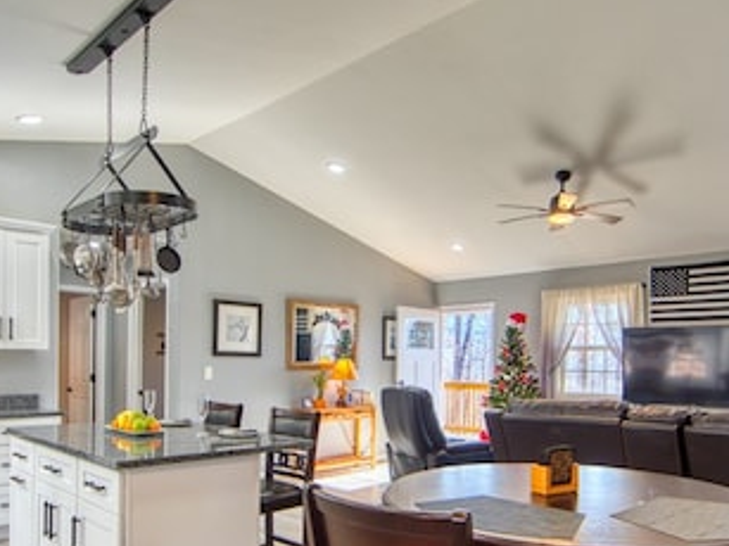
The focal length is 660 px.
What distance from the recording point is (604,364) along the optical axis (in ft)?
23.4

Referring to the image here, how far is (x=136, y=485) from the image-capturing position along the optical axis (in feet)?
8.25

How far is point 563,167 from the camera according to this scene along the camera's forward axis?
5.47 metres

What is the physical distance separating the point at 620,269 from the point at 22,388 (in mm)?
5860

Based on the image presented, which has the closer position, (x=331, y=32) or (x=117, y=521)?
(x=117, y=521)

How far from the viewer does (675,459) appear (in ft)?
10.7

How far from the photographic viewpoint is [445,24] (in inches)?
163

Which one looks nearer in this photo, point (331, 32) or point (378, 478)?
point (331, 32)

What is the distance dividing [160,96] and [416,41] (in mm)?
1770

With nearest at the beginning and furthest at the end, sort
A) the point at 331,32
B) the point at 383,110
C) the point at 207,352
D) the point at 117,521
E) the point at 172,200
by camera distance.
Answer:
the point at 117,521
the point at 172,200
the point at 331,32
the point at 383,110
the point at 207,352

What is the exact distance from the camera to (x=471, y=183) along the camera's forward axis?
6.09m

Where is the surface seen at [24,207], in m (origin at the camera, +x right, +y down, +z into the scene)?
(-2.62, -0.47, 5.32)

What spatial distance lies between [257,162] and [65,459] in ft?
13.6

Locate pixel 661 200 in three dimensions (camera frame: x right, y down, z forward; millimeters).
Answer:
(2553, -593, 5679)

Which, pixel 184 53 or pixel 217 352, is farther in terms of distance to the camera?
pixel 217 352

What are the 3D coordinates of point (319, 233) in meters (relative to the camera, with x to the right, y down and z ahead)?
(-0.49, -0.40, 7.57)

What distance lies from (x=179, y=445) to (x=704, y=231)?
5.25 meters

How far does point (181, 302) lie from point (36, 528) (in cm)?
329

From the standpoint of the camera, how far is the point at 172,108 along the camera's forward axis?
5.08 meters

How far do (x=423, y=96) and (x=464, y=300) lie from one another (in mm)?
4050

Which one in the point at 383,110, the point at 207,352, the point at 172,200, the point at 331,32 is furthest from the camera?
the point at 207,352

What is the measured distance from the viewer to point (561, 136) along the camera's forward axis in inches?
199

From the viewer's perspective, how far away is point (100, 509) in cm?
262
